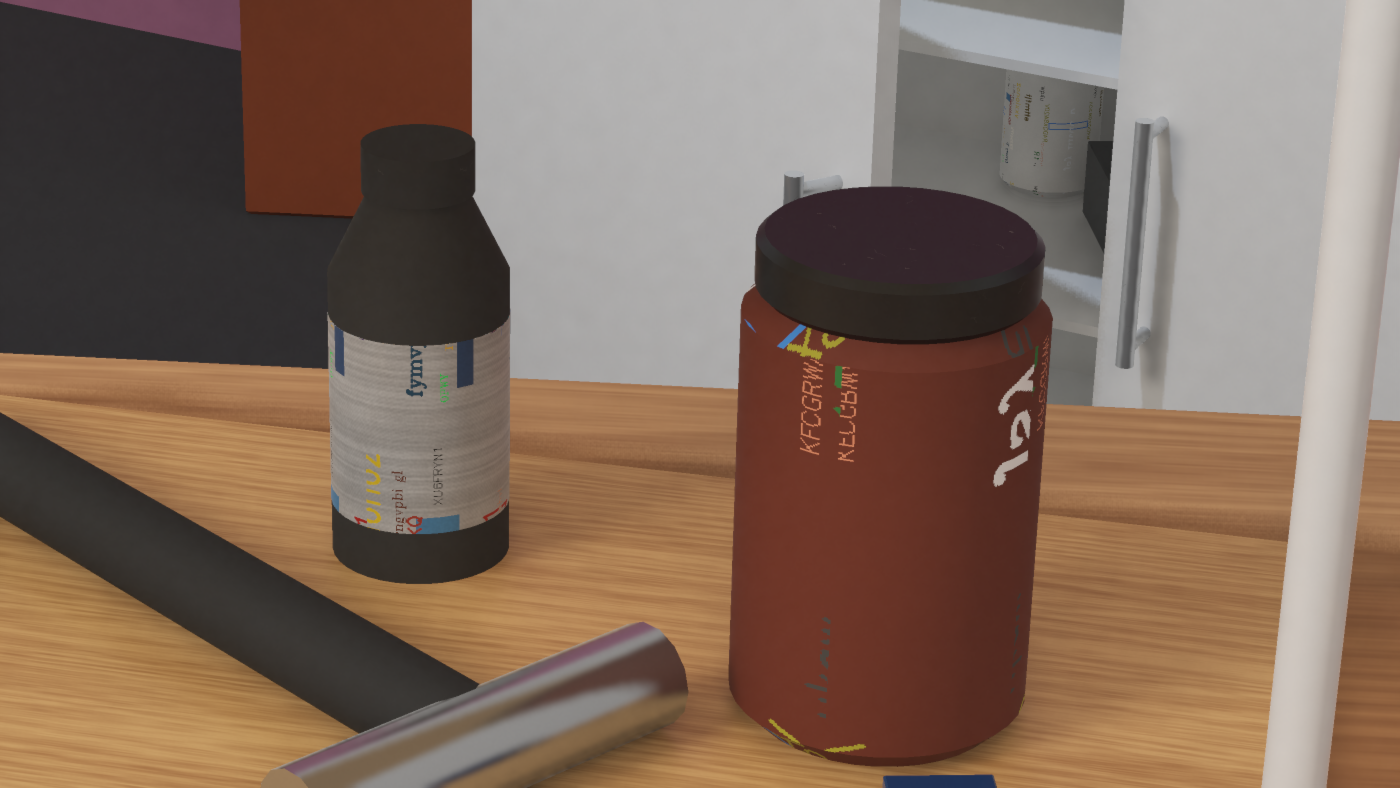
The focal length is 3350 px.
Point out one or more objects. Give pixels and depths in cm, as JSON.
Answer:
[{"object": "jar", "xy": [888, 473], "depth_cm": 77.9}]

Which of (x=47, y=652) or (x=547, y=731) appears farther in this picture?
(x=47, y=652)

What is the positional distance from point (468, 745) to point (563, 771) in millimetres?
41

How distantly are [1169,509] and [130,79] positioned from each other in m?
2.55

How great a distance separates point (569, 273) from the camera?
209.9 centimetres

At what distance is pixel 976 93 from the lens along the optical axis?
231.3 cm

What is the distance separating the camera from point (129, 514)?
87.8 centimetres

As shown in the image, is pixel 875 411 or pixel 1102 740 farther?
pixel 1102 740

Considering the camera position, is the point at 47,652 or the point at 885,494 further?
the point at 47,652

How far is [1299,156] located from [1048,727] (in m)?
1.11

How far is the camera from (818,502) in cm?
78.7

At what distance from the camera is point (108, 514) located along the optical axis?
0.88m

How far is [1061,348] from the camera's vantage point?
235.0 cm

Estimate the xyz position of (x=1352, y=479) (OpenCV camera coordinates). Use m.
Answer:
(0.116, 0.015, 0.595)

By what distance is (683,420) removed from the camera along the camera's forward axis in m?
1.03

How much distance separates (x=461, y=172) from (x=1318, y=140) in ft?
3.62

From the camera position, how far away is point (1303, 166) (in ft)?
6.23

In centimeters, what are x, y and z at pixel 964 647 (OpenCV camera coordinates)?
(6.3, 6.1, 80.2)
